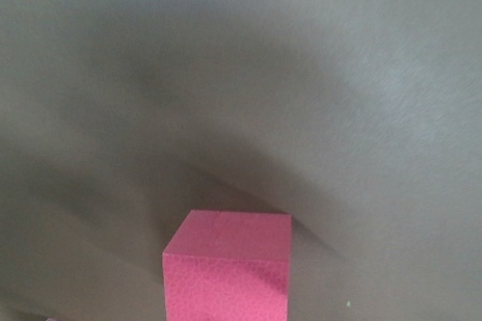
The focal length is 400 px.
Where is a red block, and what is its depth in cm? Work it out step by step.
Location: (225, 261)
Endpoints: (164, 283), (287, 289)
Size in the image = sqrt((287 - 164)^2 + (289 - 283)^2) = 123 px
Actual size: about 5.9 cm
Distance from the camera = focal length * actual size / size in the image = 400 * 5.9 / 123 = 19.2 cm
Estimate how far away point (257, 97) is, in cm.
21.9
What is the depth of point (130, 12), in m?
0.21
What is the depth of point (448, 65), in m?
0.20
